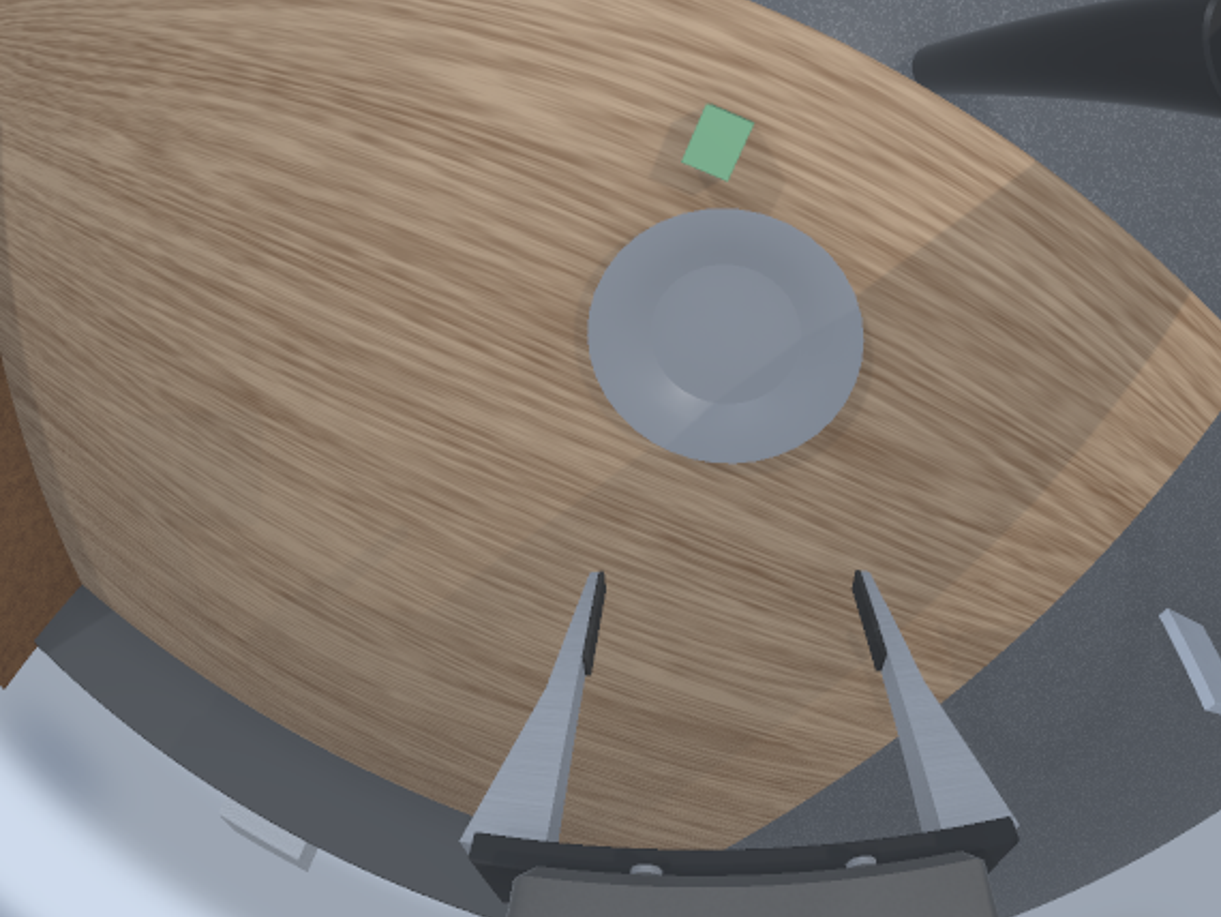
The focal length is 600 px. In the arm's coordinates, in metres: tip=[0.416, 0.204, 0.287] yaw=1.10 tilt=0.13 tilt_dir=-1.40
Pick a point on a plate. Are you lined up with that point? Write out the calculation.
Plate: pixel (725, 335)
Where the gripper would land: (749, 313)
Offset right in the picture ≈ -0.014 m
Offset up in the picture ≈ -0.015 m
Picture right, in the arm's axes = (cos(yaw), sin(yaw)) = (cos(1.10), sin(1.10)) = (0.454, 0.891)
Picture up, in the arm's axes = (-sin(yaw), cos(yaw)) = (-0.891, 0.454)
Move = offset right × picture right + offset up × picture up = -0.014 × (0.454, 0.891) + (-0.015) × (-0.891, 0.454) = (0.007, -0.019) m
Target = tip + move = (0.416, 0.204) + (0.007, -0.019) = (0.423, 0.185) m
Length of the move = √(0.007² + (-0.019)²) = 0.02025 m
Lined up (within 0.02 m)? 0.02025 ≥ 0.02, so no
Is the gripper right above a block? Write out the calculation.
Block: pixel (718, 142)
Where the gripper would land: (749, 313)
Offset right in the picture ≈ -0.017 m
Offset up in the picture ≈ 0.098 m
Picture right, in the arm's axes = (cos(yaw), sin(yaw)) = (cos(1.10), sin(1.10)) = (0.454, 0.891)
Picture up, in the arm's axes = (-sin(yaw), cos(yaw)) = (-0.891, 0.454)
Move = offset right × picture right + offset up × picture up = -0.017 × (0.454, 0.891) + 0.098 × (-0.891, 0.454) = (-0.095, 0.029) m
Target = tip + move = (0.416, 0.204) + (-0.095, 0.029) = (0.321, 0.233) m
Length of the move = √((-0.095)² + 0.029²) = 0.099 m
Lined up (within 0.02 m)? 0.099 ≥ 0.02, so no
